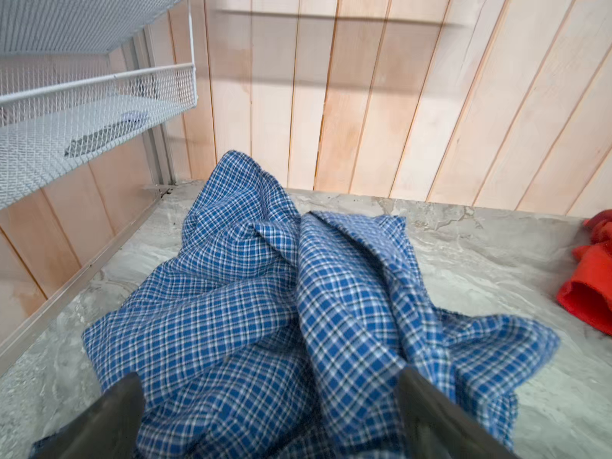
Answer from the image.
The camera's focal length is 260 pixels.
Is the cloth at pixel (267, 333) within a radius of 4 centimetres around the gripper fingertips?
Answer:
No.
